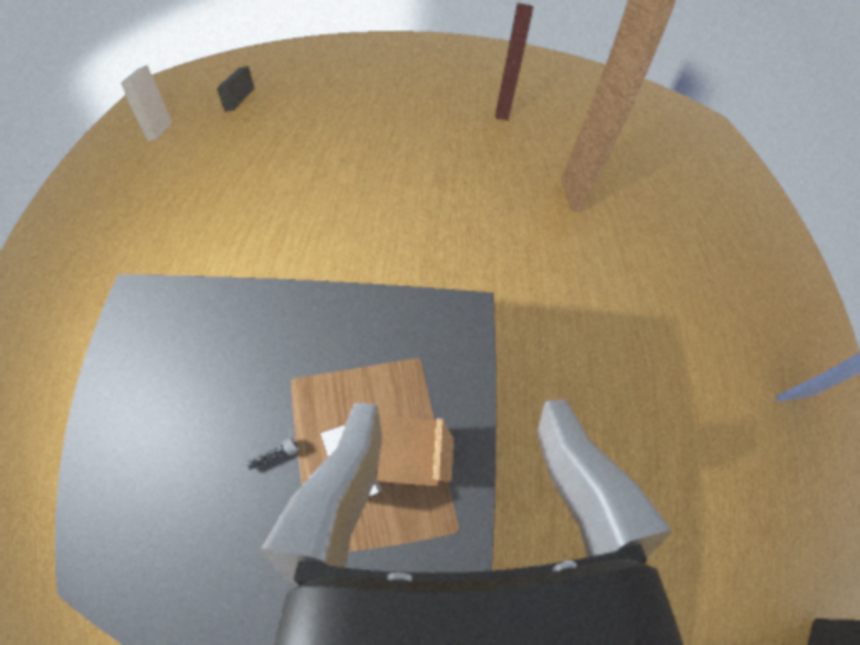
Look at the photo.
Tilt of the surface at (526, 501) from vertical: 90 deg
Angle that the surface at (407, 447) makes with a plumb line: 90 deg
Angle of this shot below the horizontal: 63 deg
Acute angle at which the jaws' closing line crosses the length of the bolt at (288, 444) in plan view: 30 deg
